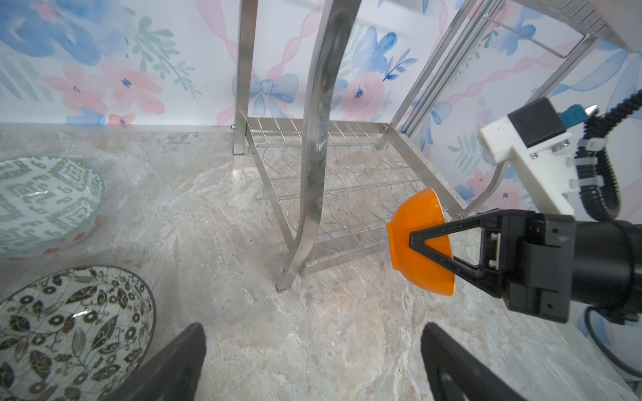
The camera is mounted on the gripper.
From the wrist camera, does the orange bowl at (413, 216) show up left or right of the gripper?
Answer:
right
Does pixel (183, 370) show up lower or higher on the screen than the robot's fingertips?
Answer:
lower
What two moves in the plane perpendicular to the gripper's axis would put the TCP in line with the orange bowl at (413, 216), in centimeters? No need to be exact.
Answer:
11 cm right and 3 cm down
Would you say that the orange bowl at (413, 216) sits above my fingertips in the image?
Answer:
yes
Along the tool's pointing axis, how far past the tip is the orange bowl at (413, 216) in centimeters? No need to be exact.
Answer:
15 cm
